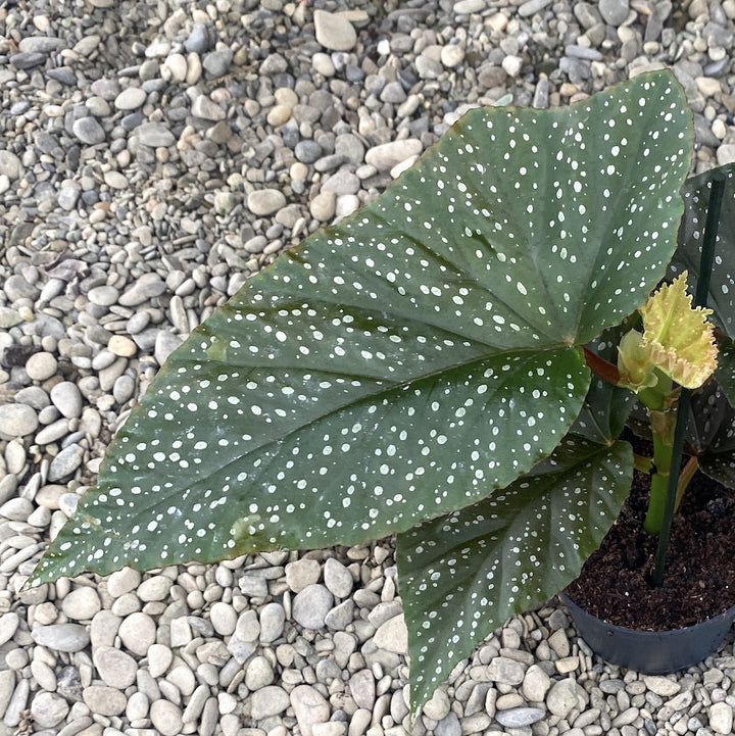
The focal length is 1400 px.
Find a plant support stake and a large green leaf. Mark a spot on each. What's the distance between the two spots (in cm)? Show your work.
Plant support stake: pixel (687, 394), depth: about 54.6 cm
Large green leaf: pixel (399, 343), depth: about 54.2 cm
Gap in the image plane: about 11.4 cm
Depth gap = 54.6 - 54.2 = 0.4 cm
Straight-line distance = sqrt(gap in the image plane^2 + depth gap^2) = sqrt(11.4^2 + 0.4^2) = 11.4 cm
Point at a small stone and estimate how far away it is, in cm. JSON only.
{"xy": [61, 636], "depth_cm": 73.5}
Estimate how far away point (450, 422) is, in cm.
53.0
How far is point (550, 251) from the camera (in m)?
0.559
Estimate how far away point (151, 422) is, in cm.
52.8
